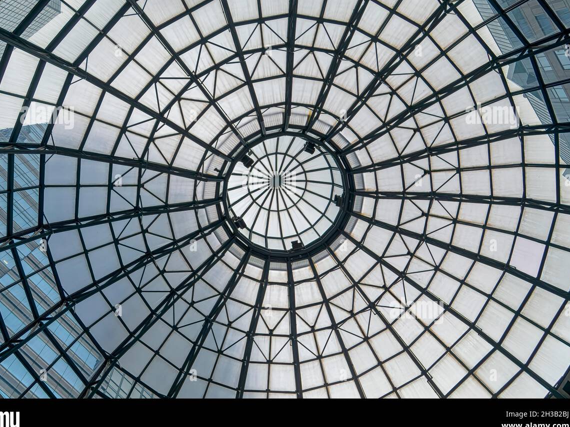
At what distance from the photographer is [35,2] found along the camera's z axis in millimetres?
16888

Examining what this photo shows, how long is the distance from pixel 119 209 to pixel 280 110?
41.4 ft

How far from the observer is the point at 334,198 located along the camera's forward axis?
30382mm

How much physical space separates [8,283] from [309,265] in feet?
62.6

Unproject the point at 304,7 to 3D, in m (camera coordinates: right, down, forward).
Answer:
(1.09, -11.55, 22.96)

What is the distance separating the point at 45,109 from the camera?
67.7 ft

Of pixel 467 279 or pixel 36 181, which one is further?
pixel 467 279

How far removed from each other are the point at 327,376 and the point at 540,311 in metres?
14.6

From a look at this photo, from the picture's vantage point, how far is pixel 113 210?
2626 centimetres

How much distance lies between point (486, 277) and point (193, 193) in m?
20.5

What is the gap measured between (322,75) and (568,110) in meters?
13.6

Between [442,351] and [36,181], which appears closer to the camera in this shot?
[36,181]

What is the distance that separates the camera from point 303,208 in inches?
1220

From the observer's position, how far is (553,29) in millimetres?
20787

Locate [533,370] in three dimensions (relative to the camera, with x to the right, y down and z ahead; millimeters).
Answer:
(15211, 9635, 26216)

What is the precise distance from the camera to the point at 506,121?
82.1 feet

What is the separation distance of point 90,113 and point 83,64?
2.89 m

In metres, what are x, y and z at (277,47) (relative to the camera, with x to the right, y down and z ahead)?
(-0.44, -9.82, 24.21)

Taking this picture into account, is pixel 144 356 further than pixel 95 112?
Yes

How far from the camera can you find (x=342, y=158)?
29.5m

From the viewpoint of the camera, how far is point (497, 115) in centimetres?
2508
